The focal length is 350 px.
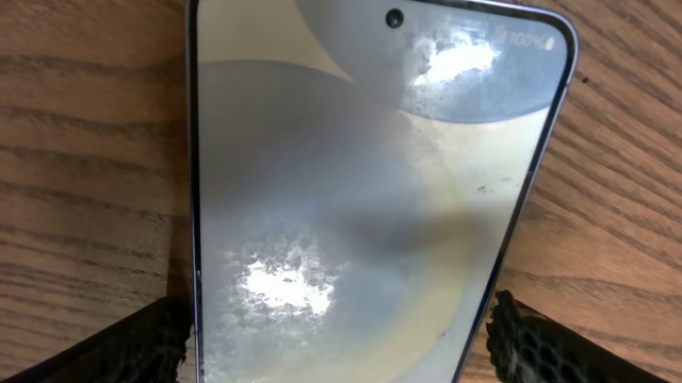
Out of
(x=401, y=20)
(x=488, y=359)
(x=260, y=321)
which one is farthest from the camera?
(x=488, y=359)

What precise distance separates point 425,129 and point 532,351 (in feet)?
0.185

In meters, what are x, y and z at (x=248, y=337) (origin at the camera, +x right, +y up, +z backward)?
(-0.024, -0.038, -0.090)

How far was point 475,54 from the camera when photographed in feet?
0.224

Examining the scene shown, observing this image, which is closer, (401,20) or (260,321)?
(401,20)

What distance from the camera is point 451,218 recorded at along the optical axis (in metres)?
0.080

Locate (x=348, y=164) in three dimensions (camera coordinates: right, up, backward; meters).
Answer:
(0.001, 0.006, -0.074)

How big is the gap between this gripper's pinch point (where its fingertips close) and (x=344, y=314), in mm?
7

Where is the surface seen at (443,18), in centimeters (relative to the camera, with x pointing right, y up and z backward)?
(2.0, 3.4, -6.7)

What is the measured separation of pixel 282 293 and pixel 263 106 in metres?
0.045

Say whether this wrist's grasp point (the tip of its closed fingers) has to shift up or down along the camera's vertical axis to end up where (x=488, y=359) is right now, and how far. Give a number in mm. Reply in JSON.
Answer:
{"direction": "down", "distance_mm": 21}

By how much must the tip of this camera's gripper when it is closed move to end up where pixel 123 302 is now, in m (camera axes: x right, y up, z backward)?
(-0.060, 0.003, 0.000)

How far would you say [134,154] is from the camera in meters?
0.080

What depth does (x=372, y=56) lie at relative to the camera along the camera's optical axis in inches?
2.64

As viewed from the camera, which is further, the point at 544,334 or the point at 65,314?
the point at 65,314

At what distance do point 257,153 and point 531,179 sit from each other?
2.49 inches

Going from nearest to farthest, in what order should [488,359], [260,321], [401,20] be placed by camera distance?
[401,20], [260,321], [488,359]

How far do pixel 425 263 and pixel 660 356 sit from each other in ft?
0.338

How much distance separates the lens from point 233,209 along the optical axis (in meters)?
0.076

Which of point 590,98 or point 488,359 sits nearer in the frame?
point 590,98

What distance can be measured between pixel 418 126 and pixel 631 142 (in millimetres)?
60

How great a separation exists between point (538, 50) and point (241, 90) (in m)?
0.060

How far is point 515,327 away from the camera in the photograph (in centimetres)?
8.6

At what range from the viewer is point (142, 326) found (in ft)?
0.252

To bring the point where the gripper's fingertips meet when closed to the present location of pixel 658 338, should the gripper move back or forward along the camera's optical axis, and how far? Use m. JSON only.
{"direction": "forward", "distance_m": 0.019}

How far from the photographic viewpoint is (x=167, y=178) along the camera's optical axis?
0.271 feet

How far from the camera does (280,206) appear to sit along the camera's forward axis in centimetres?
7.6
